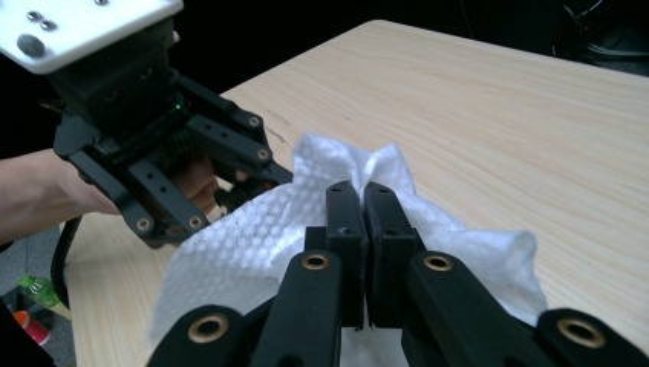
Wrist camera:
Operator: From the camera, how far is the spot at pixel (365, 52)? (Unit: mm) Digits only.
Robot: 544
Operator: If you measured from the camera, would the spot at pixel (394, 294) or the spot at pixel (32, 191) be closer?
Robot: spot at pixel (394, 294)
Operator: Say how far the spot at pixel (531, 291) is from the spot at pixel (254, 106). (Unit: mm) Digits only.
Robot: 451
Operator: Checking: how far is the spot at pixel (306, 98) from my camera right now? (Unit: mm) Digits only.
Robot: 473
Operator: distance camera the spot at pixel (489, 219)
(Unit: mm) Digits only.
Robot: 274
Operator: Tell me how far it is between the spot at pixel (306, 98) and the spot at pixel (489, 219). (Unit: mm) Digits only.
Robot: 297
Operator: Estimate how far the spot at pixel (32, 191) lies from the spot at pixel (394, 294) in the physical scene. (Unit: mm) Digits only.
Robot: 268
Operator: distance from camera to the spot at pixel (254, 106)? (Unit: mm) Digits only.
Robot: 488
